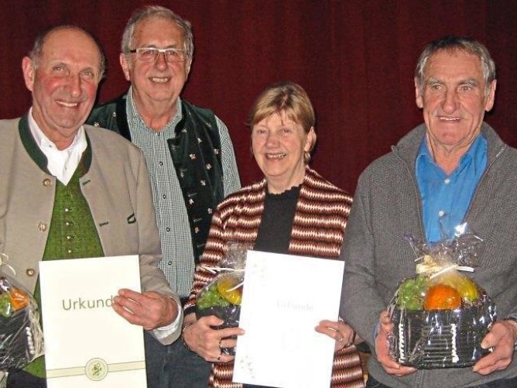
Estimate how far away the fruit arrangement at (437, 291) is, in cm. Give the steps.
Opposite edges: (396, 293), (482, 293)
Physical size ≈ 30.2 cm
Size in pixels = 482 - 396 = 86 px
Focal length ≈ 710 px
Distance from the camera = focal length * physical size / size in pixels = 710 * 30.2 / 86 = 249.3 cm
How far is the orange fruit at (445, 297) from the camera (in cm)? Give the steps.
Opposite edges: (425, 299), (461, 298)
Physical size ≈ 12.4 cm
Size in pixels = sqrt((461 - 425)^2 + (299 - 298)^2) = 36 px
Distance from the camera = focal length * physical size / size in pixels = 710 * 12.4 / 36 = 244.6 cm
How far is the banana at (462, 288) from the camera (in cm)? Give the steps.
Opposite edges: (447, 274), (476, 301)
Physical size ≈ 14.1 cm
Size in pixels = sqrt((476 - 447)^2 + (301 - 274)^2) = 40 px
Distance from the camera = focal length * physical size / size in pixels = 710 * 14.1 / 40 = 250.3 cm
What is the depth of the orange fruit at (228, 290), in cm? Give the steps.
Opposite edges: (230, 276), (231, 304)
Physical size ≈ 11.5 cm
Size in pixels = sqrt((231 - 230)^2 + (304 - 276)^2) = 28 px
Distance from the camera = focal length * physical size / size in pixels = 710 * 11.5 / 28 = 291.6 cm
